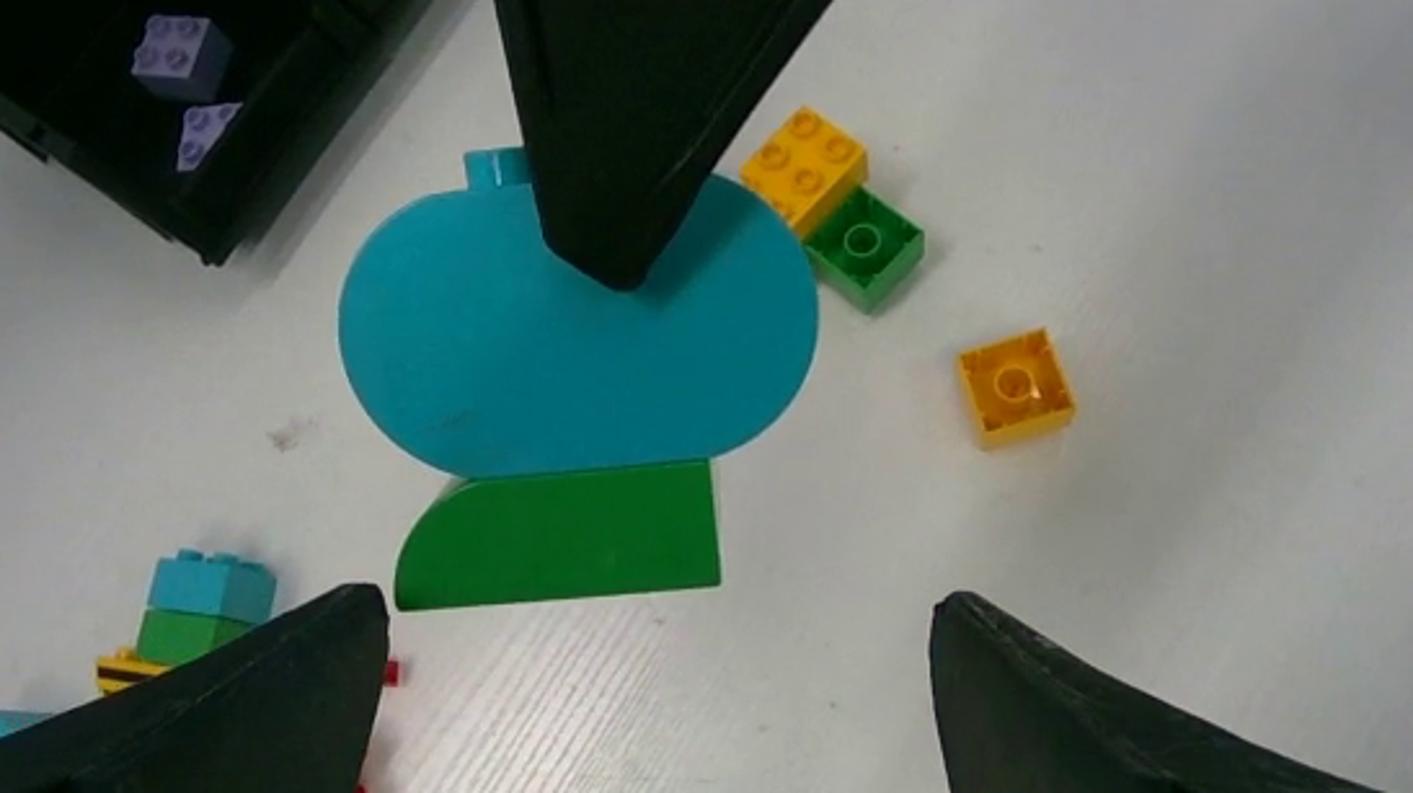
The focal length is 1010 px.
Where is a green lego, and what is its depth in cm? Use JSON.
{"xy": [866, 249], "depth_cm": 37.5}
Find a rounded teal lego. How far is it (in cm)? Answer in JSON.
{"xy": [486, 357], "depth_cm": 13.1}
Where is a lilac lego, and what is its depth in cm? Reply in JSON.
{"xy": [184, 52], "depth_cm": 45.0}
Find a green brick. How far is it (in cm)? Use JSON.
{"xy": [171, 636], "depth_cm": 36.8}
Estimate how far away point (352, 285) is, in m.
0.13
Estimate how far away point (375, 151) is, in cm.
44.4
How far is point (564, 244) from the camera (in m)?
0.12
